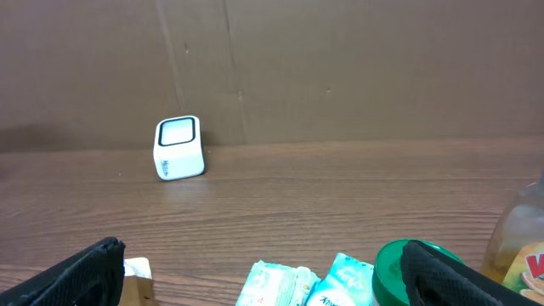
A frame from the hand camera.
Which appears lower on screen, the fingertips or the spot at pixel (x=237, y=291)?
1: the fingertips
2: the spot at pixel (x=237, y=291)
2
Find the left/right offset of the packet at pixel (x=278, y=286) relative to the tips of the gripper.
Right: 0.8 centimetres
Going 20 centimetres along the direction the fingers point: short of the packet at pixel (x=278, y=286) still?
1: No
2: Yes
1
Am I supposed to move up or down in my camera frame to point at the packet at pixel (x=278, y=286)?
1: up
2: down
2
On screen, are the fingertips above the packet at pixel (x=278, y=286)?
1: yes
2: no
1
